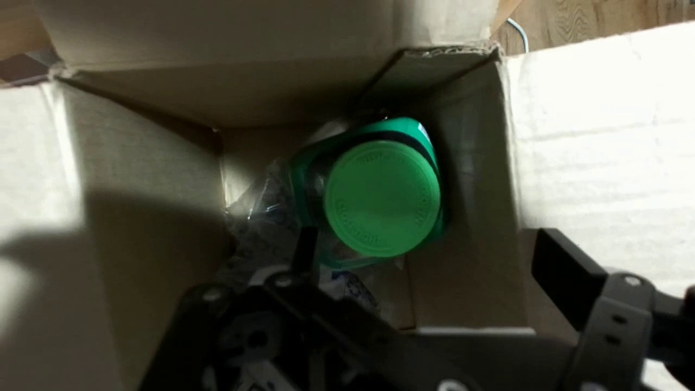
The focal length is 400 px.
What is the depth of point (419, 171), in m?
0.194
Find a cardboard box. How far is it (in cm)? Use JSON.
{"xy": [191, 93], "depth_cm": 19.1}
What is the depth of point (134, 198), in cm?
18.7
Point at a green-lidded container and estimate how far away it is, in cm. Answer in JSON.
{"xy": [365, 172], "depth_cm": 19.3}
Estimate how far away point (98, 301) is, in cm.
15.5
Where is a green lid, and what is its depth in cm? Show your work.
Location: (382, 200)
Endpoints: (324, 194), (440, 202)
Size in the image = sqrt((440 - 324)^2 + (202 - 194)^2) = 116 px
Physical size: about 5.7 cm
Distance = focal length * physical size / size in the image = 400 * 5.7 / 116 = 19.7 cm
